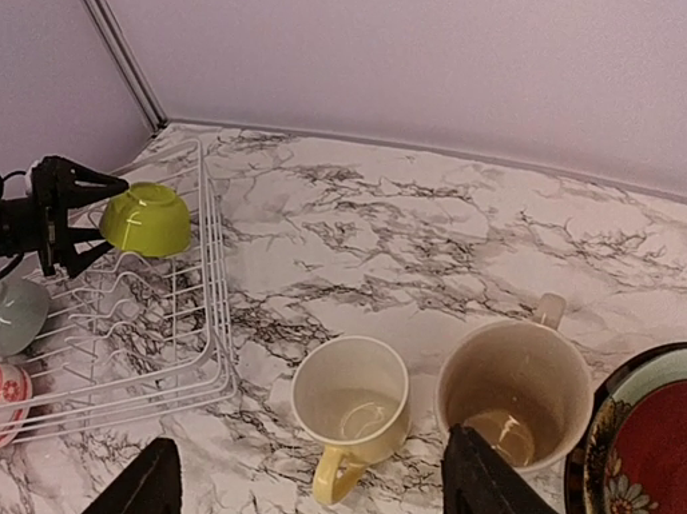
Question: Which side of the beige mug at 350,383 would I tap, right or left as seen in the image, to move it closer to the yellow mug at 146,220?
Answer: right

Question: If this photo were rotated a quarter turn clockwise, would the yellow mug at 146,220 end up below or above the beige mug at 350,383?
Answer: above

